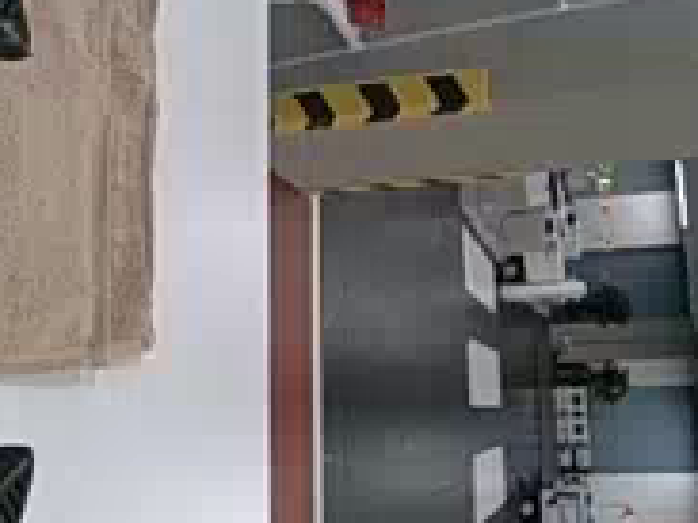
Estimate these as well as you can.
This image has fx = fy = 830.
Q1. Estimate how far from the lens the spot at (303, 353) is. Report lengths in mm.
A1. 3052 mm

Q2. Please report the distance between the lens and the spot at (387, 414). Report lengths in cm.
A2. 412.2 cm

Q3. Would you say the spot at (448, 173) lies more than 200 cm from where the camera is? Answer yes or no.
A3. yes

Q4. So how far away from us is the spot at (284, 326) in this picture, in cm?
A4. 291.4 cm

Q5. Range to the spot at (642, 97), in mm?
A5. 2212 mm

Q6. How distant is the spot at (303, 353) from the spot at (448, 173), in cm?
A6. 83.9 cm

